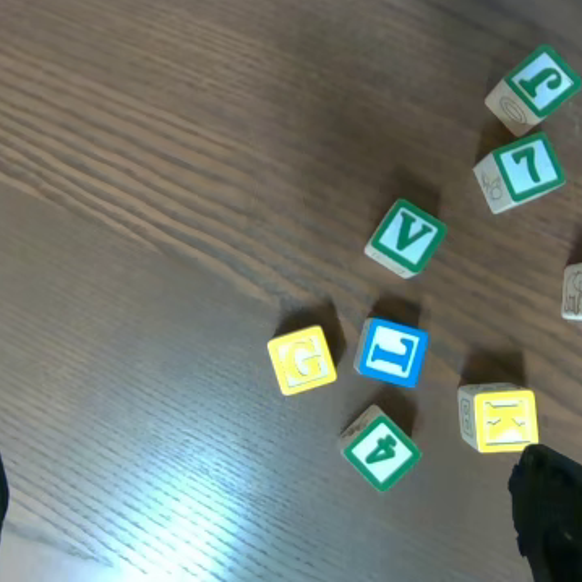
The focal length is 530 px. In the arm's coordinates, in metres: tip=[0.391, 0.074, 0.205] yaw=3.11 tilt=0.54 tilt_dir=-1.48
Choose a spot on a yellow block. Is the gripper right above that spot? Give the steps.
Yellow block: pixel (299, 349)
Going straight down, the gripper lands at: (275, 382)
Error right in the image ~ 0.011 m
Error up in the image ~ 0.017 m
Image right, in the arm's axes = (cos(yaw), sin(yaw)) = (cos(3.11), sin(3.11)) = (-1.000, 0.032)
Image up, in the arm's axes = (-sin(yaw), cos(yaw)) = (-0.032, -1.000)
Move = error right * image right + error up * image up = 0.011 * (-1.000, 0.032) + 0.017 * (-0.032, -1.000) = (-0.012, -0.017) m
Goal = tip + move = (0.391, 0.074) + (-0.012, -0.017) = (0.379, 0.057) m
Distance to move = sqrt((-0.012)**2 + (-0.017)**2) = 0.021 m
Lined up (within 0.02 m)? 0.021 >= 0.02, so no
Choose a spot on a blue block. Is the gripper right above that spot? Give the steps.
Blue block: pixel (391, 349)
Going straight down, the gripper lands at: (275, 382)
Error right in the image ~ 0.059 m
Error up in the image ~ 0.019 m
Image right, in the arm's axes = (cos(yaw), sin(yaw)) = (cos(3.11), sin(3.11)) = (-1.000, 0.032)
Image up, in the arm's axes = (-sin(yaw), cos(yaw)) = (-0.032, -1.000)
Move = error right * image right + error up * image up = 0.059 * (-1.000, 0.032) + 0.019 * (-0.032, -1.000) = (-0.060, -0.017) m
Goal = tip + move = (0.391, 0.074) + (-0.060, -0.017) = (0.331, 0.057) m
Distance to move = sqrt((-0.060)**2 + (-0.017)**2) = 0.062 m
Lined up (within 0.02 m)? 0.062 >= 0.02, so no
